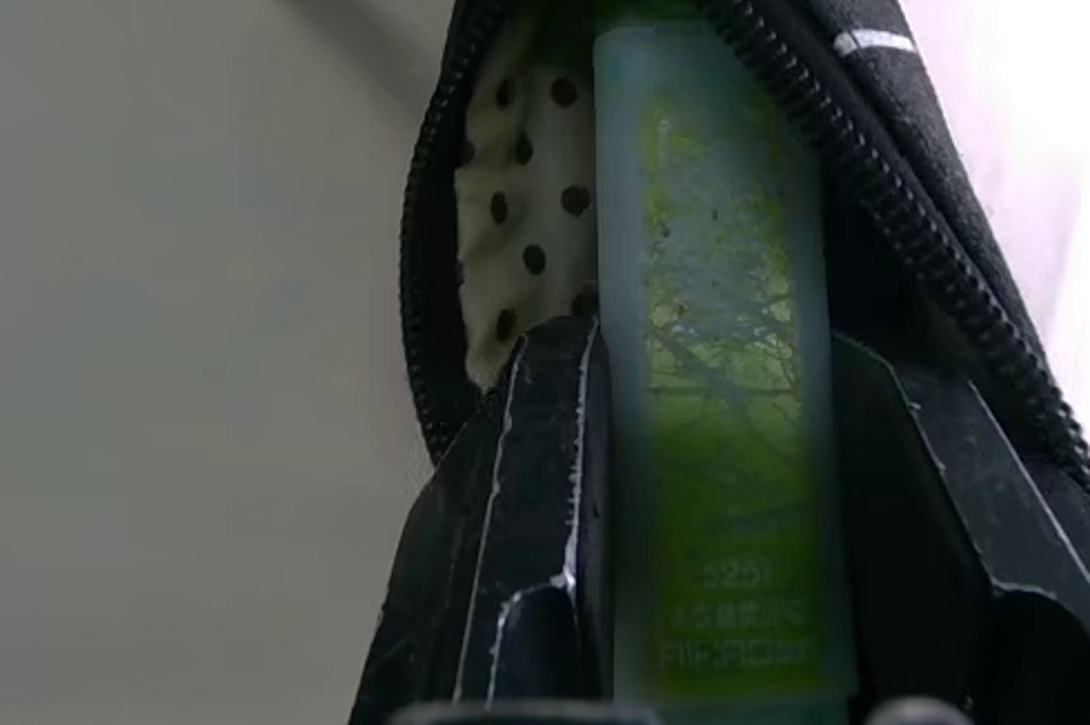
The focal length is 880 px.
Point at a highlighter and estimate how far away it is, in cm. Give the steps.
Pixel: (719, 381)
Edges: (612, 386), (830, 378)
Apparent size = sqrt((830 - 612)**2 + (386 - 378)**2) = 218 px
Real size ~ 2.1 cm
Distance = focal length * real size / apparent size = 880 * 2.1 / 218 = 8.5 cm
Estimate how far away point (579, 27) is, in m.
0.10
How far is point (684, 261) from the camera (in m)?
0.09
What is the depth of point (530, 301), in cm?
9.7
